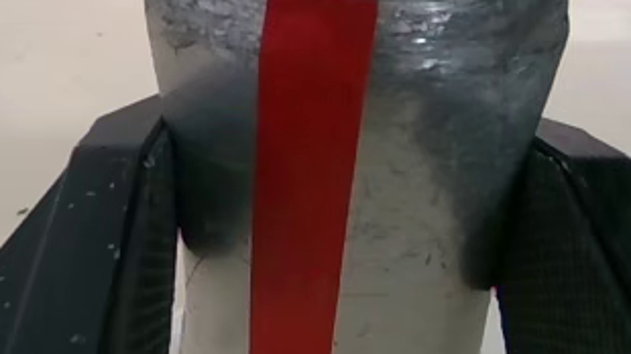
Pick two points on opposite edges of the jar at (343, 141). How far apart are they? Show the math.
True size: about 3.6 cm
Edges: (177, 157), (540, 124)
Size in pixels = sqrt((540 - 177)^2 + (157 - 124)^2) = 364 px
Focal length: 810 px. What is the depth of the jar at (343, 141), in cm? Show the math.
Depth = focal length * true size / size in pixels = 810 * 3.6 / 364 = 8.0 cm
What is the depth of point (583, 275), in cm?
6.8
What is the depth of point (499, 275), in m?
0.09
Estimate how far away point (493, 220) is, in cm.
8.0
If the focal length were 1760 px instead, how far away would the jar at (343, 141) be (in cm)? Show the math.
Depth = focal length * true size / size in pixels = 1760 * 3.6 / 364 = 17.4 cm
